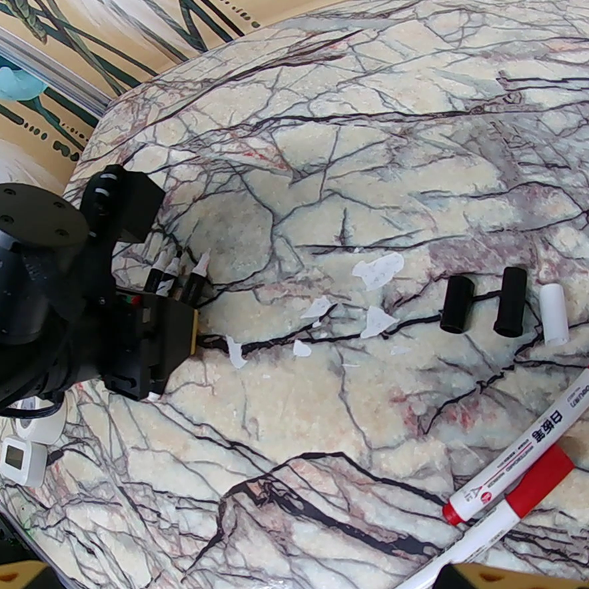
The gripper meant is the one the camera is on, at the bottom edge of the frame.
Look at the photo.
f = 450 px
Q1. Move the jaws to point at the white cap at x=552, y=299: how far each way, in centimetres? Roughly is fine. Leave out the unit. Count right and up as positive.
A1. (+16, +2)

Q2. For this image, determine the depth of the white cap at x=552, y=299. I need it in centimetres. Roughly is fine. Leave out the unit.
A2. 19

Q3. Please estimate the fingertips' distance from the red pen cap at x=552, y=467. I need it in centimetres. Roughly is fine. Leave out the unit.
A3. 17

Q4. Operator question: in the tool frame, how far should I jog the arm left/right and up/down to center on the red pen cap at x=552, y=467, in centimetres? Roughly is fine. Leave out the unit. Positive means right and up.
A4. (+14, -5)

